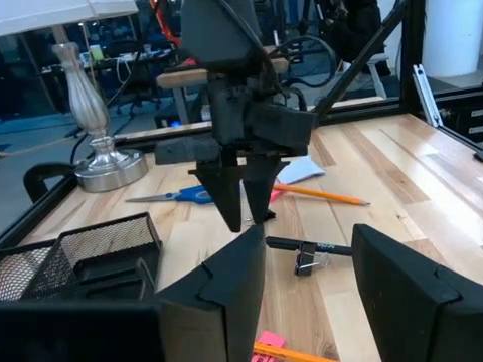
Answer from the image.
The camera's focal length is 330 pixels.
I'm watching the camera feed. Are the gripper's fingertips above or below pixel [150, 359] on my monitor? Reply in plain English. The gripper's fingertips appear above pixel [150, 359] in the picture.
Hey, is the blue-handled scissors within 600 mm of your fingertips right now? Yes
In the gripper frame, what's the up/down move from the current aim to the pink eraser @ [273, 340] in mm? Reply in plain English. Go 159 mm down.
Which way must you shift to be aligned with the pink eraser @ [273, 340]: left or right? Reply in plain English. It's left for the pink eraser @ [273, 340].
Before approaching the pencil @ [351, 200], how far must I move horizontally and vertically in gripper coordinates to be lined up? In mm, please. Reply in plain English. Move the gripper 86 mm right and 119 mm down.
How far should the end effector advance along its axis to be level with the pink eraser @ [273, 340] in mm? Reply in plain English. The pink eraser @ [273, 340]: 113 mm.
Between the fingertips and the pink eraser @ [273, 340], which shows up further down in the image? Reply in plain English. In the image, the pink eraser @ [273, 340] appears further down.
